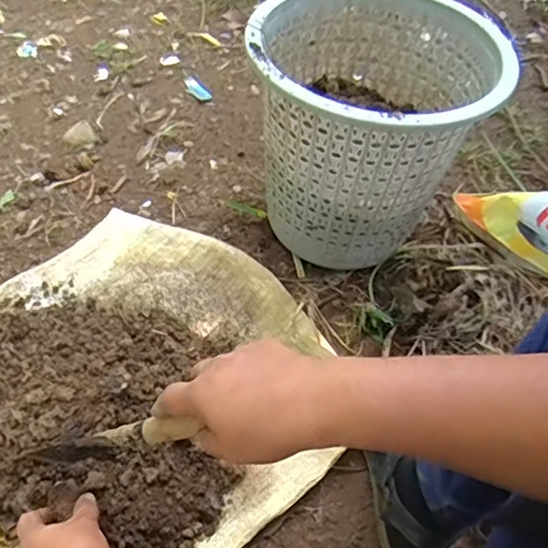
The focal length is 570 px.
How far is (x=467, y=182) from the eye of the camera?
3.068ft

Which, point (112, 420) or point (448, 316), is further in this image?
point (448, 316)

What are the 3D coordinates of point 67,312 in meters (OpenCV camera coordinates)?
(-0.271, 0.050, 0.734)

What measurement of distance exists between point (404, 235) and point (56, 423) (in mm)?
494

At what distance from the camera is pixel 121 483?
0.60 m

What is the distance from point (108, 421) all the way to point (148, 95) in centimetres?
62.0

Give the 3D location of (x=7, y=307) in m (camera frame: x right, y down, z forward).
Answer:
(-0.350, 0.044, 0.731)

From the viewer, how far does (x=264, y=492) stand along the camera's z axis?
63.9 cm

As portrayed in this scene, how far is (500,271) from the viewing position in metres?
0.75

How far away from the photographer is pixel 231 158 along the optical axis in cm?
93.9

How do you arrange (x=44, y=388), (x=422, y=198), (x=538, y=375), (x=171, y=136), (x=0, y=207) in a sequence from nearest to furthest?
(x=538, y=375) < (x=44, y=388) < (x=422, y=198) < (x=0, y=207) < (x=171, y=136)

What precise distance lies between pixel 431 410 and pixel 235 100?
82.1cm

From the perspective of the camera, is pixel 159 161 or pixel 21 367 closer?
pixel 21 367

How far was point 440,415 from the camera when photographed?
30.7 centimetres

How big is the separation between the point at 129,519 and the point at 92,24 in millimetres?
975

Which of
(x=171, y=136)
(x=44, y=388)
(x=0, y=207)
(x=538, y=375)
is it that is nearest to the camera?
(x=538, y=375)

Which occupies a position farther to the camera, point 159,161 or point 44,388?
point 159,161

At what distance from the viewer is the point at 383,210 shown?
698mm

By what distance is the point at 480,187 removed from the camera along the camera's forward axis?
0.93m

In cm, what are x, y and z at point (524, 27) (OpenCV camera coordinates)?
(52.4, -51.8, 123.1)

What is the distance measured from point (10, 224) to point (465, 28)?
663 mm

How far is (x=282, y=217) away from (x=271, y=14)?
24.8cm

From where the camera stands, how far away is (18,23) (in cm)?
114.1
